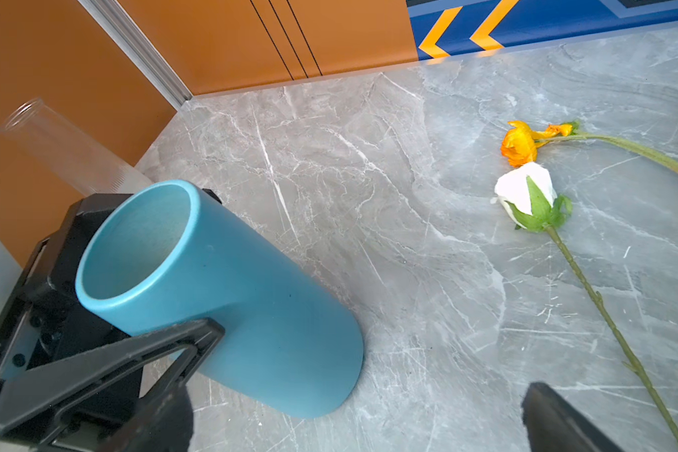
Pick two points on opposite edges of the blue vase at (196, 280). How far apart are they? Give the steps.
True size ~ 21.5 cm
Edges: (103, 224), (357, 378)
Apparent size = sqrt((357 - 103)**2 + (378 - 224)**2) = 297 px
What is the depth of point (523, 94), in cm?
42.7
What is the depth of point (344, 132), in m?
0.515
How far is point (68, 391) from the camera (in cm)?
13.4
